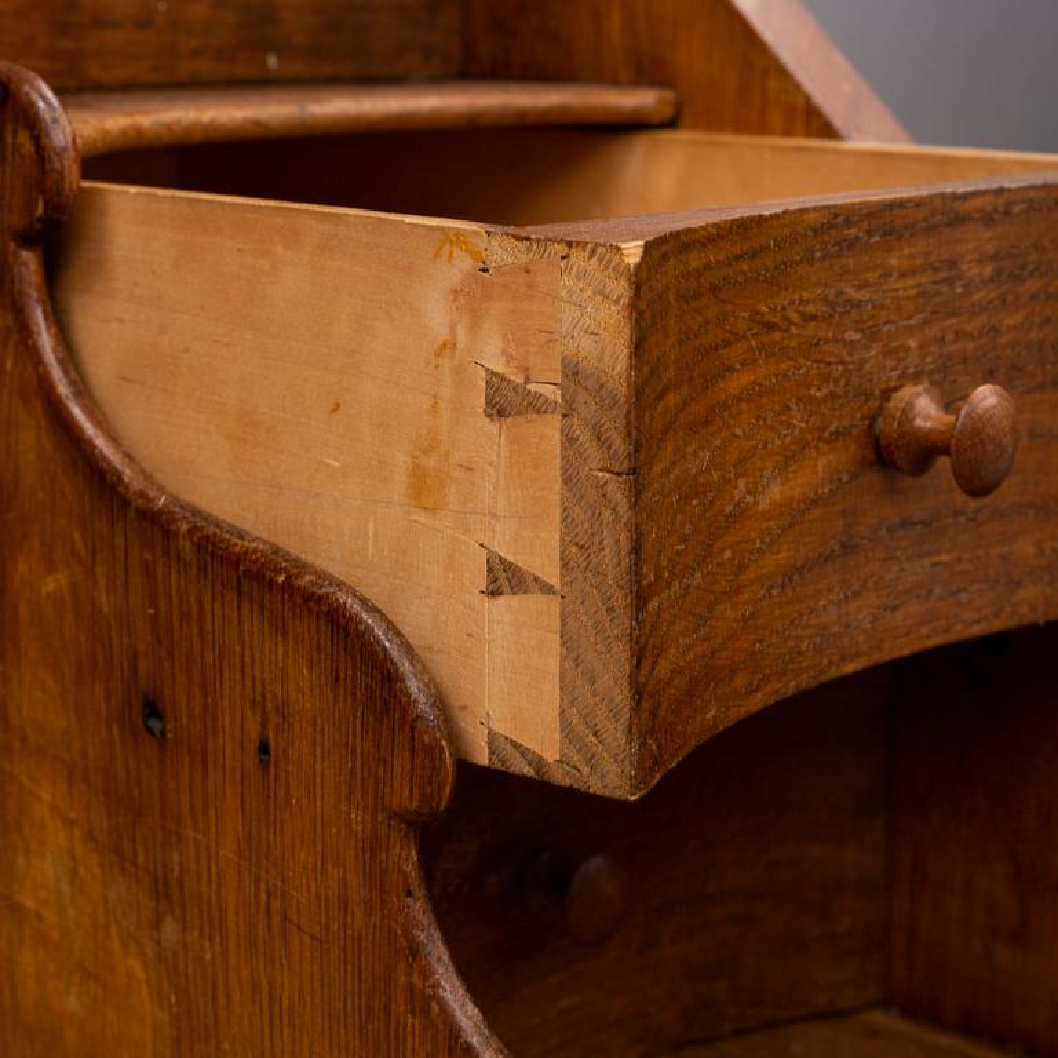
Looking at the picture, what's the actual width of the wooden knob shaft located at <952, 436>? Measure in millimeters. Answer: About 23mm
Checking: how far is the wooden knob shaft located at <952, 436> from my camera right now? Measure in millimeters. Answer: About 675mm
